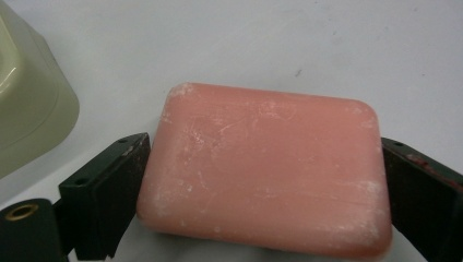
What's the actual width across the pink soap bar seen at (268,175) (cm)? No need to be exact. 5
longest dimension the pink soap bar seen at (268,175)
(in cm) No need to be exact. 7
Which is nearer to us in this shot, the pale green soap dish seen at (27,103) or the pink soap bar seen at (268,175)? pink soap bar
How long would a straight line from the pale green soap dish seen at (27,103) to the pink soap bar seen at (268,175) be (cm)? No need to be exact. 9
